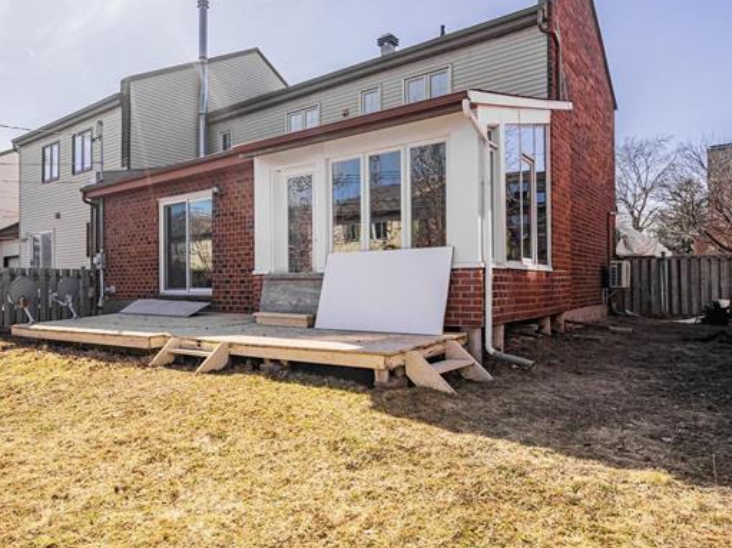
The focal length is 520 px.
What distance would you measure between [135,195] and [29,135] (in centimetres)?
1130

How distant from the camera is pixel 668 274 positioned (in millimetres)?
13878

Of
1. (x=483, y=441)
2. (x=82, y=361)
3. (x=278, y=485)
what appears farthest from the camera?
(x=82, y=361)

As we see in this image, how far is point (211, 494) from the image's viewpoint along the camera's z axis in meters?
2.72

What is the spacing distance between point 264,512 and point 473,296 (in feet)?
13.2

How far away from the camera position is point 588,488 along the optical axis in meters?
2.78

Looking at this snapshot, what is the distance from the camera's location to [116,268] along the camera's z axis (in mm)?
10594

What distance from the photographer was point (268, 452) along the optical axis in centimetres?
330

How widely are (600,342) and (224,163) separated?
6.67 meters

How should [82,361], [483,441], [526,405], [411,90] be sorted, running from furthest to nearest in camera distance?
1. [411,90]
2. [82,361]
3. [526,405]
4. [483,441]

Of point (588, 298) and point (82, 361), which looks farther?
point (588, 298)

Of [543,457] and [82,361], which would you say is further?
[82,361]

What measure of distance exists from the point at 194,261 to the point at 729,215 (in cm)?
1681

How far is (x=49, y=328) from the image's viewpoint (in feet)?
24.6

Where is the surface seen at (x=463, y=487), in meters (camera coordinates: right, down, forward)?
(0.51, 1.12, 2.78)

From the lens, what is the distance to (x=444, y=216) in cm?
644

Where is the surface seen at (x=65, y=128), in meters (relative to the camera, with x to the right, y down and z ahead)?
(-10.25, -4.98, 17.22)

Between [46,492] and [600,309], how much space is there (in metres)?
11.3

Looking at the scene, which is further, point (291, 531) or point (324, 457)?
point (324, 457)

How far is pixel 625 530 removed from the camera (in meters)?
2.35

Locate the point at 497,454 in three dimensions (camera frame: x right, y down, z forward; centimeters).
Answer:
(81, 111, 327)

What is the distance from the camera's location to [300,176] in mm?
7923

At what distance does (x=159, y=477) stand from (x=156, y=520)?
0.55 meters
